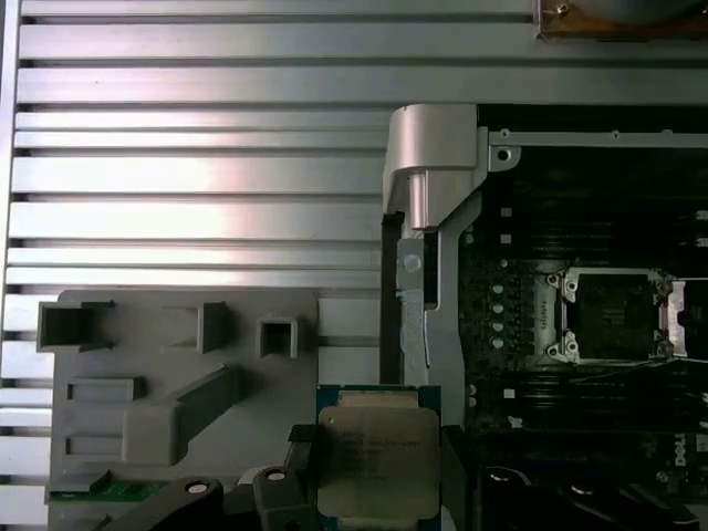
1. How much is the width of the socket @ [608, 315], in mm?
74 millimeters
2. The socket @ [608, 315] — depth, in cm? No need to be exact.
34 centimeters
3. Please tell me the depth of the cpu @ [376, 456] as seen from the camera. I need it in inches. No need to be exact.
6 inches
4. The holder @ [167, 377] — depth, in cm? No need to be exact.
36 centimeters
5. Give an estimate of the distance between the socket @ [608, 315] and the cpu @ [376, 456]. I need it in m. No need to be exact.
0.27 meters
